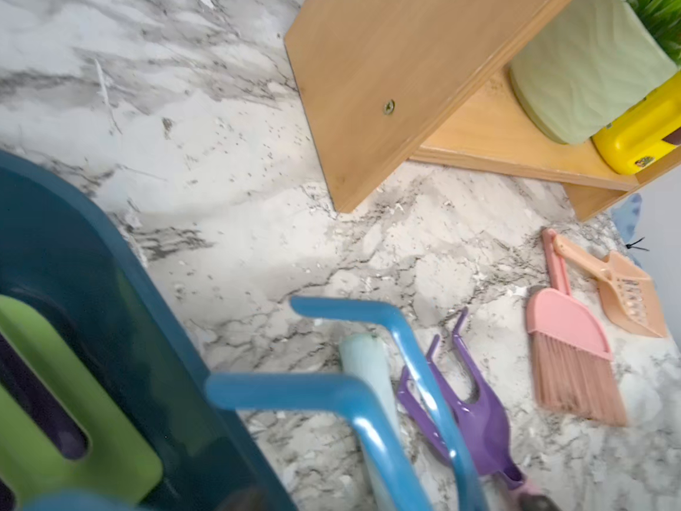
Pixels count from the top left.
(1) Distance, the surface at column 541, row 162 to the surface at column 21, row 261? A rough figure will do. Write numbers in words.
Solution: Thirty-three centimetres.
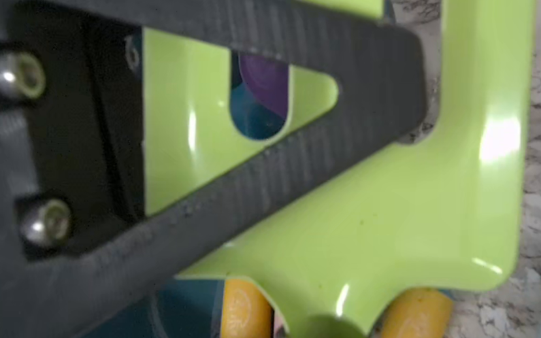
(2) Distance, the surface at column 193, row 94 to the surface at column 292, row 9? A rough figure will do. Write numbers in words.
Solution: Two centimetres.
